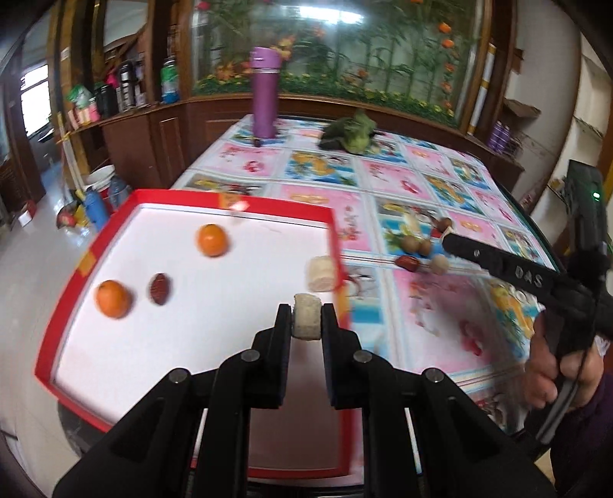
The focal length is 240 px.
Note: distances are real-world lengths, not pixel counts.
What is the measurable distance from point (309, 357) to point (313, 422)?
53mm

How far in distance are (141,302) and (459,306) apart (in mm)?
330

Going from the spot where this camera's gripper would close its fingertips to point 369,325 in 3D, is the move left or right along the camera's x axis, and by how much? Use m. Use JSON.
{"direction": "right", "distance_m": 0.060}

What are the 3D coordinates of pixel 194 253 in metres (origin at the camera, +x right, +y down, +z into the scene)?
(-0.113, 0.001, 0.226)

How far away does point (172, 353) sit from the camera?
0.153 meters

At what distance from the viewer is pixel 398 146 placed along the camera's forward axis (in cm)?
54.9

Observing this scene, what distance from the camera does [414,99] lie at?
1127mm

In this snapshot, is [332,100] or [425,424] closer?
[425,424]

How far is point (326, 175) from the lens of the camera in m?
0.391

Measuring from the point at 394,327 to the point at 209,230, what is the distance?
0.199m

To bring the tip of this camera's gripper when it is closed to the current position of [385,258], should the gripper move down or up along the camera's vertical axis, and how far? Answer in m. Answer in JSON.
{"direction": "up", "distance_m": 0.028}

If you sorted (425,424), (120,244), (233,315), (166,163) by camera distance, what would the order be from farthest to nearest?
(166,163), (120,244), (233,315), (425,424)

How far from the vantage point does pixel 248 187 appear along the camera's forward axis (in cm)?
34.2

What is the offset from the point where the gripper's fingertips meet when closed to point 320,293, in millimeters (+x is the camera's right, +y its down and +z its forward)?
(16, 3, 85)

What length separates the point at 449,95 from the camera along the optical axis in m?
1.061

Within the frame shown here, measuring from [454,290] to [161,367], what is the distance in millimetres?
307

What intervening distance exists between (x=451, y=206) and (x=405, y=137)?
0.335m

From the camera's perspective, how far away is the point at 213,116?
1.149 m

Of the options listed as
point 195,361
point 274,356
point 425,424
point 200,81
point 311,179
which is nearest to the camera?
point 425,424

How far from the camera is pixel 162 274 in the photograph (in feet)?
0.605

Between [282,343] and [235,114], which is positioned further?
[235,114]

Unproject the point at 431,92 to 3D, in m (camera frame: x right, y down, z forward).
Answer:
(0.813, -1.026, 1.082)

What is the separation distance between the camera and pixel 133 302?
0.173 m

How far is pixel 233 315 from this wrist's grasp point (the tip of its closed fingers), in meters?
0.084

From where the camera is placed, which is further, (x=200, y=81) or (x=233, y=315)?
(x=200, y=81)

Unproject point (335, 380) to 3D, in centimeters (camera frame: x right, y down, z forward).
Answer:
(1.0, 4.1, 6.8)

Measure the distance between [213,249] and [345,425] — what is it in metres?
0.190
